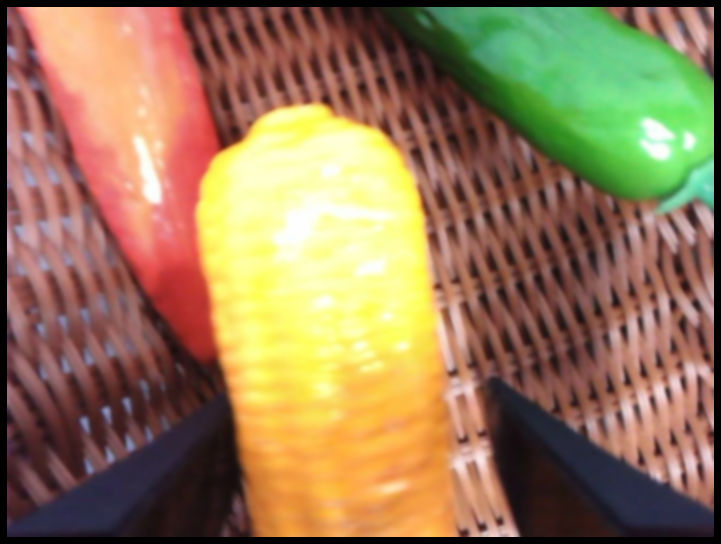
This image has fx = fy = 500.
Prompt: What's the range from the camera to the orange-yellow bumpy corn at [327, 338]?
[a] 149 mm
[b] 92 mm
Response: b

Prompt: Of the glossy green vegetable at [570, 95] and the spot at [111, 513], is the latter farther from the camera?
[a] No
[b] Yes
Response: a

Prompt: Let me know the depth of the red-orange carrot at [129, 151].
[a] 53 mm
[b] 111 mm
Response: b

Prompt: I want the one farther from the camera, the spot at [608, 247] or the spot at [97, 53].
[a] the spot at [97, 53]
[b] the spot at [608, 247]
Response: b

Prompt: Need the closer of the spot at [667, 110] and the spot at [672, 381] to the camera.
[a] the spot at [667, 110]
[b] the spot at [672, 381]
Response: a

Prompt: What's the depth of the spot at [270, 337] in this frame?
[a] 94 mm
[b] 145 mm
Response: a

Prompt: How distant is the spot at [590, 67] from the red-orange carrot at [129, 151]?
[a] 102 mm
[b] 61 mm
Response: a

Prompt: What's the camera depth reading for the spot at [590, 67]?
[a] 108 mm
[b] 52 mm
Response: a

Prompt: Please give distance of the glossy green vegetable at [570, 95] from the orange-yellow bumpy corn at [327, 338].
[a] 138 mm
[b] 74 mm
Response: b

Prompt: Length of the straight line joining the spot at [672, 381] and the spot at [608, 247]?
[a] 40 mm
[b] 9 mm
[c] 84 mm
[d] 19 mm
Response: a

